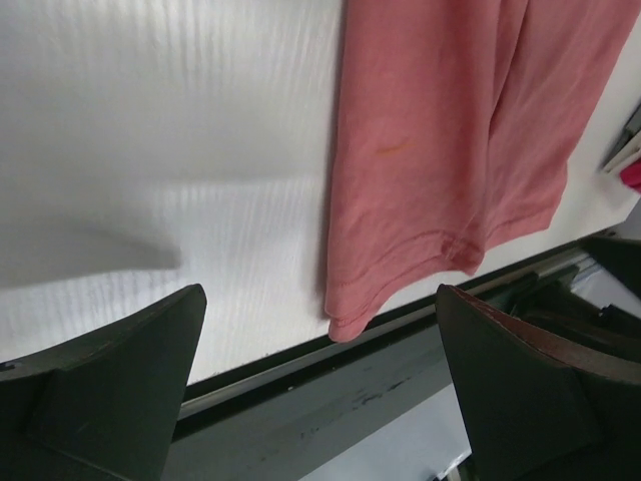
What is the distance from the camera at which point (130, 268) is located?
140 mm

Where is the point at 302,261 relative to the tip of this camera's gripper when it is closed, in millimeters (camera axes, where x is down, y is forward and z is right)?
(-11, 45, -5)

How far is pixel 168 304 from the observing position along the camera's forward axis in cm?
12.0

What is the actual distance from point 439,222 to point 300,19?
0.499ft

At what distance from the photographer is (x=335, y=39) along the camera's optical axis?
140 mm

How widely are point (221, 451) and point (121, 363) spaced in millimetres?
185

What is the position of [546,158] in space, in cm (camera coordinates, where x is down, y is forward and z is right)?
(-6.8, 29.0, 17.3)

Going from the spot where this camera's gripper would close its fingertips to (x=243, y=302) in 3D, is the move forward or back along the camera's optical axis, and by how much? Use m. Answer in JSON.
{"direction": "forward", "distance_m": 0.035}

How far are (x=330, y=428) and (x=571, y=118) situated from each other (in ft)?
0.988

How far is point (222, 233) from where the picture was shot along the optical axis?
15.6cm

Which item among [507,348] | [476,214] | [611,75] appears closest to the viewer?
[507,348]

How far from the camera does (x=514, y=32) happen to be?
0.615 ft

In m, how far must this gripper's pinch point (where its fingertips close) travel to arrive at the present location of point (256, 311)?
0.054

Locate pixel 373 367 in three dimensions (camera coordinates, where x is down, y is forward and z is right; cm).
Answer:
(9.4, 31.2, 4.5)

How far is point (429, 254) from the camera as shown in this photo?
25.8 cm

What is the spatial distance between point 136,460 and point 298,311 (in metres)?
0.123

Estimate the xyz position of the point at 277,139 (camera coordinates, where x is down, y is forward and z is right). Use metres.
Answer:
(-0.041, 0.148, -0.015)

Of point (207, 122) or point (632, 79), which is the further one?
point (632, 79)

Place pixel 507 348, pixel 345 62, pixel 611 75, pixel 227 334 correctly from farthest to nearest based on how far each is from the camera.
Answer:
1. pixel 611 75
2. pixel 227 334
3. pixel 345 62
4. pixel 507 348

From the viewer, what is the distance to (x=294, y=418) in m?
0.278

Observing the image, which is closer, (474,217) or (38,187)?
(38,187)

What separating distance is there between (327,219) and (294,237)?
0.019 metres

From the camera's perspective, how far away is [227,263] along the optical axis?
16.6 centimetres

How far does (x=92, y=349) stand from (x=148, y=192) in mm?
59

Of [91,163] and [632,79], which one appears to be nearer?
[91,163]

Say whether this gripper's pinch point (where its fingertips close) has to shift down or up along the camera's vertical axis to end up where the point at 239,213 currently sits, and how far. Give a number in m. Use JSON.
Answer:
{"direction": "up", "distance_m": 0.031}

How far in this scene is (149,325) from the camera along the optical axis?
0.104 m
